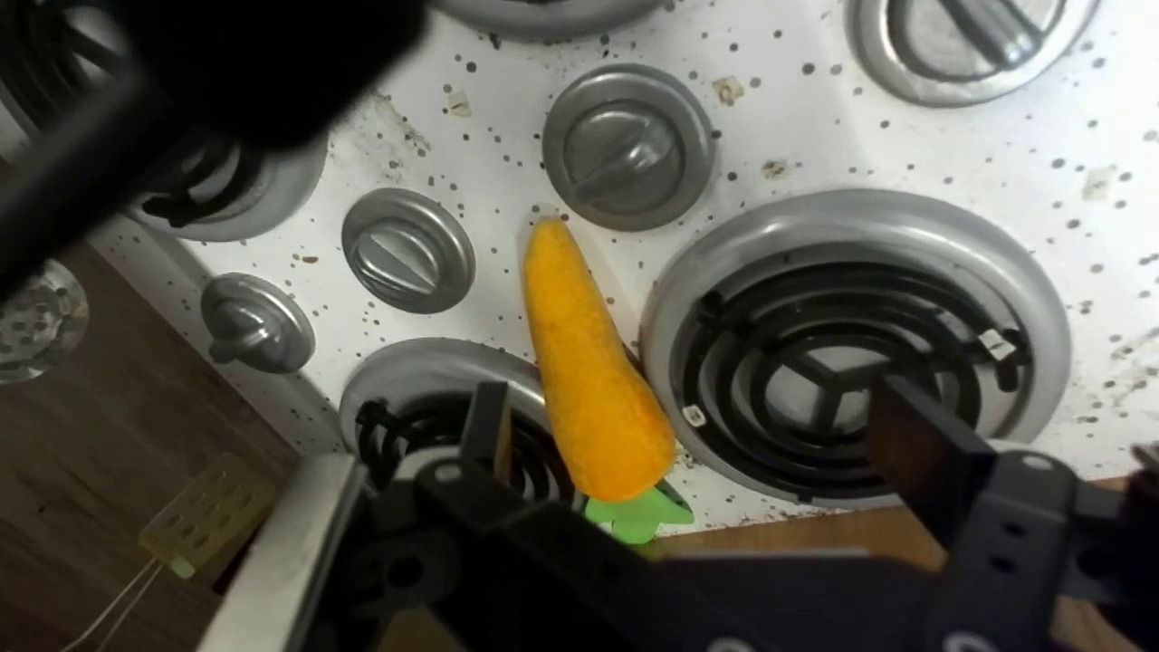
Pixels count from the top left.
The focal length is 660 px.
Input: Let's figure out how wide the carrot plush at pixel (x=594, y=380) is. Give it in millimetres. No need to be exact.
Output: Approx. 33 mm
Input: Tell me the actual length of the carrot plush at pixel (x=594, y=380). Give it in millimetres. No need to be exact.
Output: Approx. 97 mm
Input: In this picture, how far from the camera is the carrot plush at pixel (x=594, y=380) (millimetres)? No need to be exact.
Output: Approx. 235 mm
